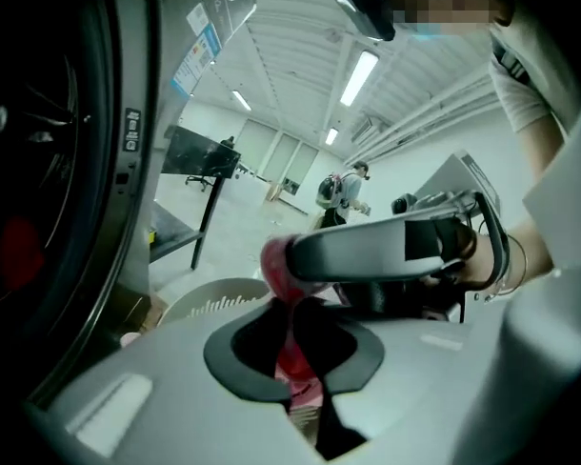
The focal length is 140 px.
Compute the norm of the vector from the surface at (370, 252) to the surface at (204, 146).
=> From the surface at (370, 252) to the surface at (204, 146) it is 582 mm.
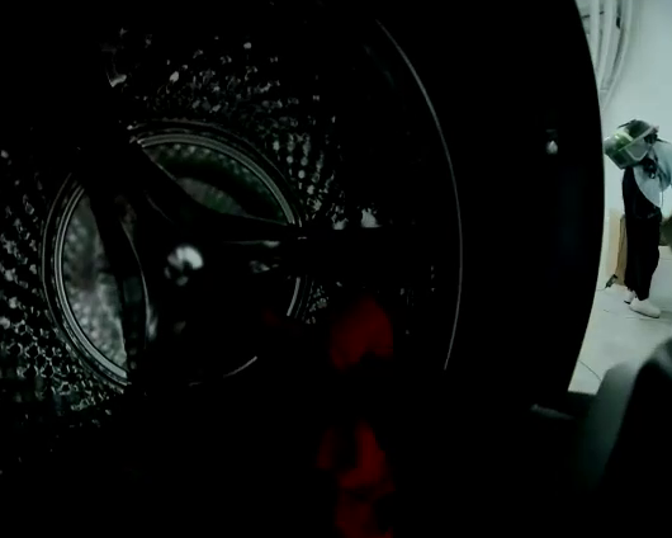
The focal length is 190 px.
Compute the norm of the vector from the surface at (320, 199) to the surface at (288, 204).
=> From the surface at (320, 199) to the surface at (288, 204) it is 109 mm.
